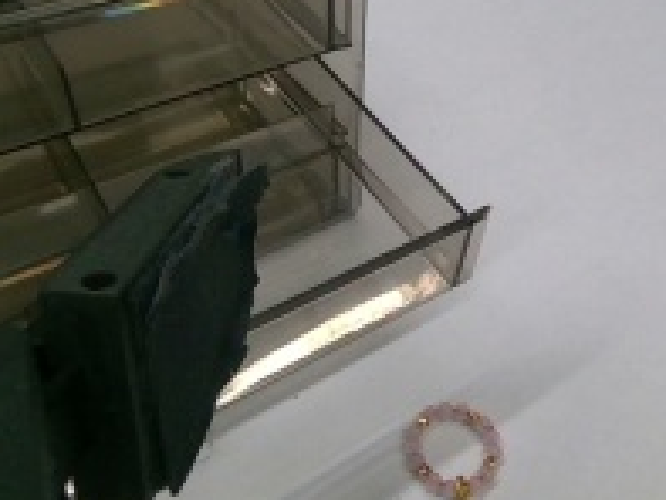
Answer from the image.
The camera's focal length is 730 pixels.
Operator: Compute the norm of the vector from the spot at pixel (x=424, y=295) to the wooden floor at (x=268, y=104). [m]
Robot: Not found
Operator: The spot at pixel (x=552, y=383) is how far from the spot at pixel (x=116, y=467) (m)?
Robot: 0.162
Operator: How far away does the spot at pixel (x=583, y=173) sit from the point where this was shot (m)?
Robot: 0.277
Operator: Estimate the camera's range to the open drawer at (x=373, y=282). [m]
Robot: 0.171
